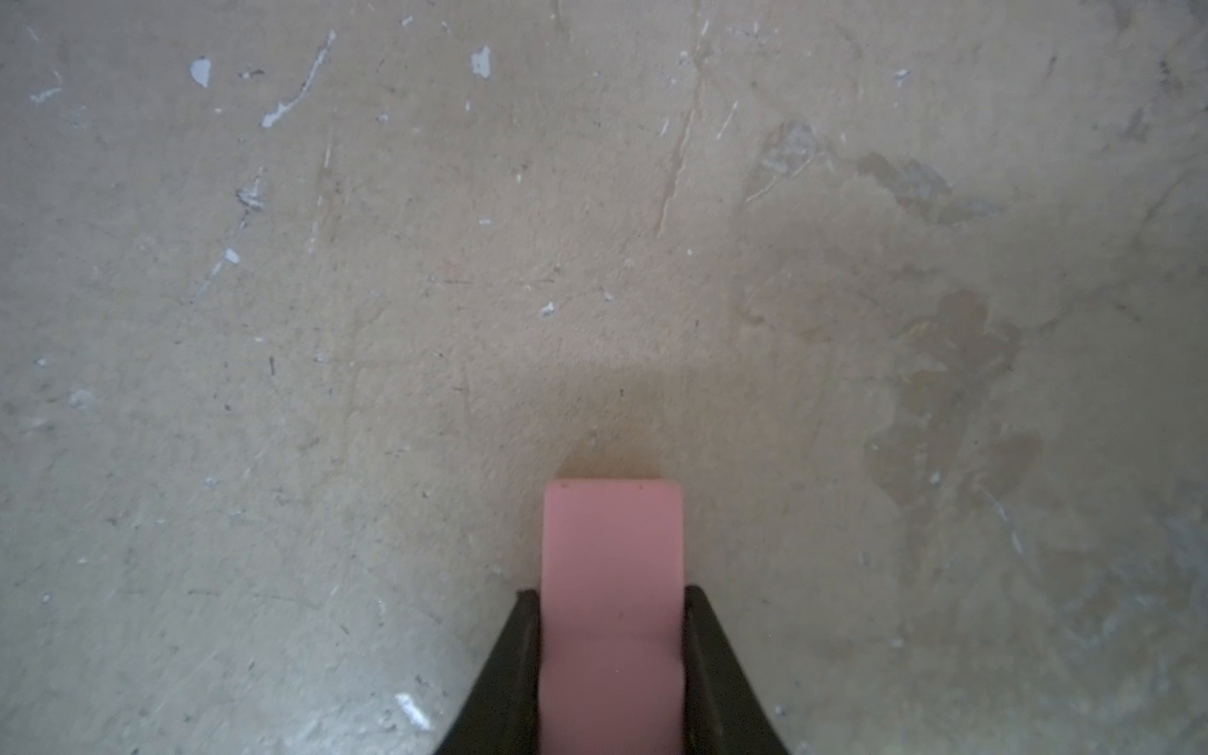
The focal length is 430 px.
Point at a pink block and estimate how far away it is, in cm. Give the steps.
Pixel: (610, 693)
Edge pixels: (541, 617), (682, 618)
Size in pixels = √((682 - 541)² + (618 - 617)²) = 141 px
Physical size ≈ 2.8 cm
Distance from the camera = focal length · physical size / size in pixels = 430 · 2.8 / 141 = 8.5 cm
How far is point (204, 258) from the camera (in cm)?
10.4
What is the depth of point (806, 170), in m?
0.12
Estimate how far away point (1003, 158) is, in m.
0.12
